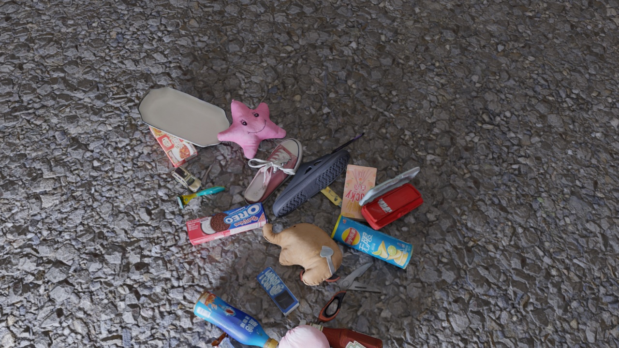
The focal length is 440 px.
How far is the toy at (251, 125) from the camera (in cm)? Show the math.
Edge pixels: (231, 102), (285, 136)
Real span ≈ 18.7 cm
Span in pixels = √((285 − 231)² + (136 − 102)²) = 64 px
Depth = focal length × real span ÷ span in pixels = 440 × 18.7 ÷ 64 = 128.6 cm
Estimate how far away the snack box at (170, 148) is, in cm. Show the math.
Edge pixels: (150, 125), (177, 167)
Real span ≈ 14.4 cm
Span in pixels = √((177 − 150)² + (167 − 125)²) = 50 px
Depth = focal length × real span ÷ span in pixels = 440 × 14.4 ÷ 50 = 126.7 cm
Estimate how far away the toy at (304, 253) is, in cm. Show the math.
Edge pixels: (267, 223), (330, 277)
Real span ≈ 21.7 cm
Span in pixels = √((330 − 267)² + (277 − 223)²) = 83 px
Depth = focal length × real span ÷ span in pixels = 440 × 21.7 ÷ 83 = 115.0 cm
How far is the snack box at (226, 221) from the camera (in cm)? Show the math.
Edge pixels: (187, 233), (264, 213)
Real span ≈ 21.2 cm
Span in pixels = √((264 − 187)² + (233 − 213)²) = 80 px
Depth = focal length × real span ÷ span in pixels = 440 × 21.2 ÷ 80 = 116.6 cm
